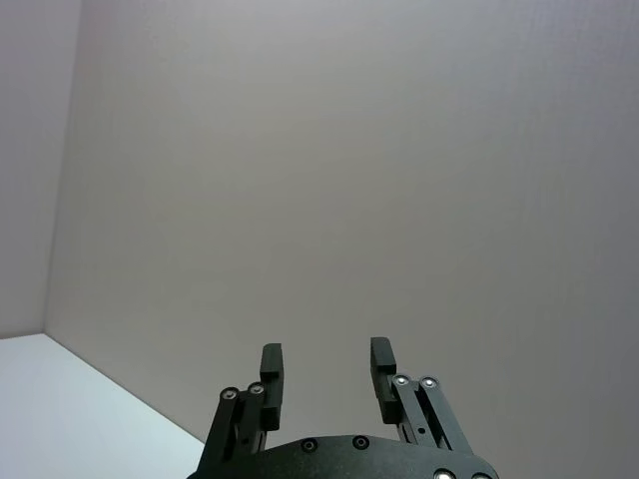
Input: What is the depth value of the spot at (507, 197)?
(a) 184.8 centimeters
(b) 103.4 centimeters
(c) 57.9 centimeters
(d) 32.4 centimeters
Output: d
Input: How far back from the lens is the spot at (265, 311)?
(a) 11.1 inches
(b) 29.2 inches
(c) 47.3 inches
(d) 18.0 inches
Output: d
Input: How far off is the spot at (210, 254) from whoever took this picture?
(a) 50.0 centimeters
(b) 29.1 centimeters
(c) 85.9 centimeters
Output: a
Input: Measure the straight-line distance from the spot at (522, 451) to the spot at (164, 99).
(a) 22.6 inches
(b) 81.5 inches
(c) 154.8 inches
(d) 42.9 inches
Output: a
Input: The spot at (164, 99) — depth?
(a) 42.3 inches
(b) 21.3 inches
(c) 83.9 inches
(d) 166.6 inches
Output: b
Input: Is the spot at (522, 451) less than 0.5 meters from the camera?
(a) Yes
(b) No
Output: a
